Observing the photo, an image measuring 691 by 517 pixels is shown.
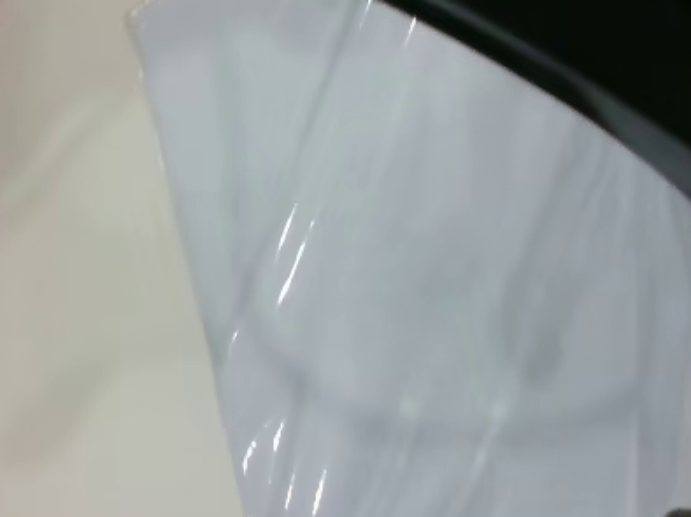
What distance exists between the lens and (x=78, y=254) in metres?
0.38

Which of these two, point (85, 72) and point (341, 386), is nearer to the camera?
point (341, 386)

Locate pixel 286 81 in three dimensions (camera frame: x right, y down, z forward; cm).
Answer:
(-1.9, -5.7, 34.7)

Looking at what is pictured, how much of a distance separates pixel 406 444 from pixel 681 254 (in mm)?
88

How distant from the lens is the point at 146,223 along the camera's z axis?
369mm

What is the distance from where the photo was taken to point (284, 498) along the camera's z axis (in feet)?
1.01

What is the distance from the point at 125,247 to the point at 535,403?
165 mm

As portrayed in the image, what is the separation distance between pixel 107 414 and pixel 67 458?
2.3 cm

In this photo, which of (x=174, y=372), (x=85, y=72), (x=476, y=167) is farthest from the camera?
(x=85, y=72)

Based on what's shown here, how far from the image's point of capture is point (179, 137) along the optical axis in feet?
1.21

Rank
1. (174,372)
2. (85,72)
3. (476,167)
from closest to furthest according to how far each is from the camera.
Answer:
(476,167)
(174,372)
(85,72)

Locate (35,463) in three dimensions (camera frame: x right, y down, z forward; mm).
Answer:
(-109, 72, 373)

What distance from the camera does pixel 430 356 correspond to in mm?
292

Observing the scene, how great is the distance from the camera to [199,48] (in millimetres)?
373

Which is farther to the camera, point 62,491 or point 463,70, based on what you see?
point 62,491

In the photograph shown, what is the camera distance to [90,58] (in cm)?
40.3

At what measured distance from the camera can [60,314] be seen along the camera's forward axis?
38.2 cm

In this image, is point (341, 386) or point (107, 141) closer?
point (341, 386)

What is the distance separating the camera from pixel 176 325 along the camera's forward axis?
351 mm

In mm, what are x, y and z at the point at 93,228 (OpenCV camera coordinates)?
(-90, -11, 383)

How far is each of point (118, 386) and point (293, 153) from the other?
0.10m

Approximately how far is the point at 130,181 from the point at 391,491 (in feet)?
0.51

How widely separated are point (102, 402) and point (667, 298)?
7.64 inches
